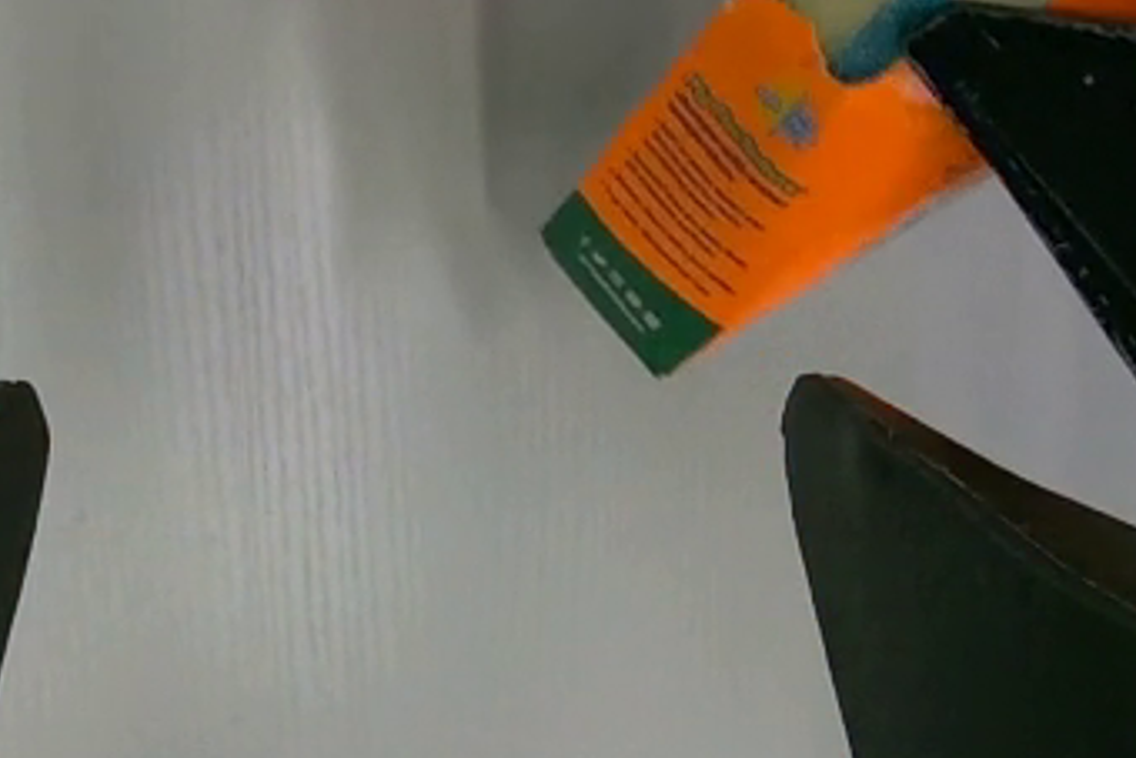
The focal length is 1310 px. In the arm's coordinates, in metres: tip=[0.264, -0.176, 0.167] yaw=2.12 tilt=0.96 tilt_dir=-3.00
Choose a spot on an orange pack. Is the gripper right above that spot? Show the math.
Orange pack: at (766, 168)
Where the gripper would land: (71, 322)
Offset right in the image ≈ 0.104 m
Offset up in the image ≈ 0.032 m
Image right, in the arm's axes = (cos(yaw), sin(yaw)) = (cos(2.12), sin(2.12)) = (-0.522, 0.853)
Image up, in the arm's axes = (-sin(yaw), cos(yaw)) = (-0.853, -0.522)
Move = offset right × image right + offset up × image up = 0.104 × (-0.522, 0.853) + 0.032 × (-0.853, -0.522) = (-0.082, 0.072) m
Goal = tip + move = (0.264, -0.176) + (-0.082, 0.072) = (0.182, -0.104) m
Distance to move = √((-0.082)² + 0.072²) = 0.109 m
Lined up (within 0.02 m)? 0.109 ≥ 0.02, so no
